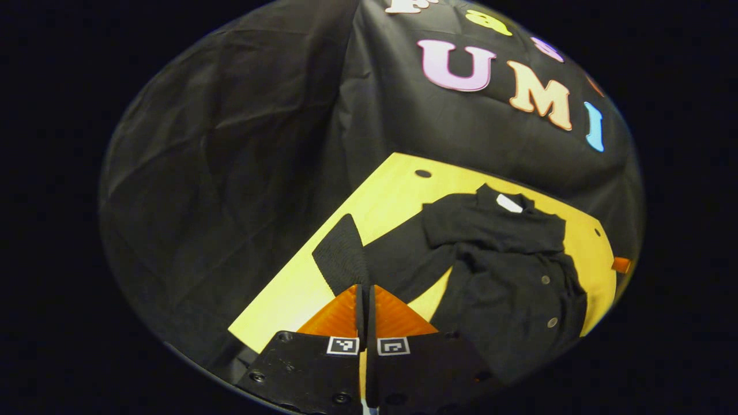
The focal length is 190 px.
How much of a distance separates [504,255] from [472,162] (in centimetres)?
51.9

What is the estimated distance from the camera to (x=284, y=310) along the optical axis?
7.81 inches

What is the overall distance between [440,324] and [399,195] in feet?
1.042

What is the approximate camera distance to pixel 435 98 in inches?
21.57

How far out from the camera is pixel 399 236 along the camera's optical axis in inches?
12.30

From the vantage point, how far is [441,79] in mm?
486

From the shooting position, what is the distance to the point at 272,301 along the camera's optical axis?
0.682ft

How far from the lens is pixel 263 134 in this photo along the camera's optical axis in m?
0.394

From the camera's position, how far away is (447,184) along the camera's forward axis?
465 millimetres

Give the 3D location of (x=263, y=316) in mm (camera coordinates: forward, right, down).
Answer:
(184, -150, 173)

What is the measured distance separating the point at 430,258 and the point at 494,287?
120mm

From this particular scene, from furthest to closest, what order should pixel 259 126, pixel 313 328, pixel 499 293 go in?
pixel 259 126
pixel 499 293
pixel 313 328

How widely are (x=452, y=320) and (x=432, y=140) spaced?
690 mm

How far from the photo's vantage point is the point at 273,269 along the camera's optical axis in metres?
0.595

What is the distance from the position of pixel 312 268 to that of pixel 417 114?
70.0 cm

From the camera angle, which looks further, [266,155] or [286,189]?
[286,189]

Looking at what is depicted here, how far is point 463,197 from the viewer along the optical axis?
14.38 inches

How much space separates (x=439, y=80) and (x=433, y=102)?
0.112 meters

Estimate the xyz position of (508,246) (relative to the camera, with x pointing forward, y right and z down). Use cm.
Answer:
(23.7, 23.6, 7.2)

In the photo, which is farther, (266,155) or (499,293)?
(266,155)

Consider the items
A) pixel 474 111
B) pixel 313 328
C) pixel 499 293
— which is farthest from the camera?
pixel 474 111

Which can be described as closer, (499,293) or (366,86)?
(499,293)

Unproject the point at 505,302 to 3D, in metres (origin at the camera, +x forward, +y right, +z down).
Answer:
(0.177, 0.201, 0.155)
